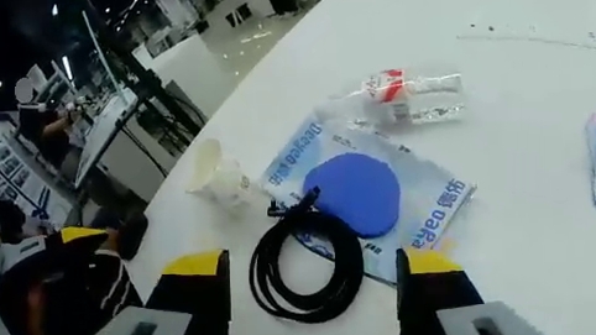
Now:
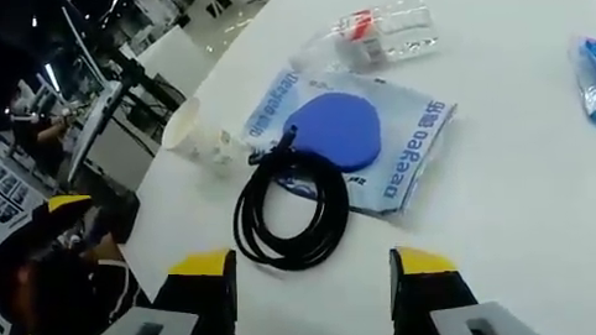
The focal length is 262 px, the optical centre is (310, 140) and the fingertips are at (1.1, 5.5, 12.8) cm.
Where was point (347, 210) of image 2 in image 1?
[362, 274]
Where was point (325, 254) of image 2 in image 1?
[338, 311]
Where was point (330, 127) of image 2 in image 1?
[351, 191]
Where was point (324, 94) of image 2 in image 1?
[347, 153]
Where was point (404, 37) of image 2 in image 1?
[432, 101]
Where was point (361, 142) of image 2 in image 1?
[380, 211]
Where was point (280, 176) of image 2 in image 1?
[298, 232]
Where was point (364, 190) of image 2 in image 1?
[379, 260]
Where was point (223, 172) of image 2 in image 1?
[239, 214]
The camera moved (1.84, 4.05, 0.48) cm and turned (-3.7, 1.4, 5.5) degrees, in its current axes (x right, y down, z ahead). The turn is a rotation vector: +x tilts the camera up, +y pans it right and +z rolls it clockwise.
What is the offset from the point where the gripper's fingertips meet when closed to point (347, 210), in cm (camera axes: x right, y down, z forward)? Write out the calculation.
Same point in image 1: (362, 274)
Lens distortion: too large to triangulate
Depth: about 18.9 cm
Right of the camera: about 2.8 cm
Down from the camera: about 5.2 cm
Offset = (right, down, depth) - fingertips = (2.8, 5.2, 18.9) - (1.1, 5.5, 12.8) = (1.7, -0.3, 6.1) cm
Would the fingertips close on that exact spot? no
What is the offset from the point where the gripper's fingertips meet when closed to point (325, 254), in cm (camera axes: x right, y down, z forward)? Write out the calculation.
Same point in image 1: (338, 311)
Lens distortion: too large to triangulate
Depth: about 18.0 cm
Right of the camera: about 1.1 cm
Down from the camera: about 8.4 cm
Offset = (right, down, depth) - fingertips = (1.1, 8.4, 18.0) - (1.1, 5.5, 12.8) = (0.0, 2.9, 5.2) cm
Would the fingertips close on that exact spot? no
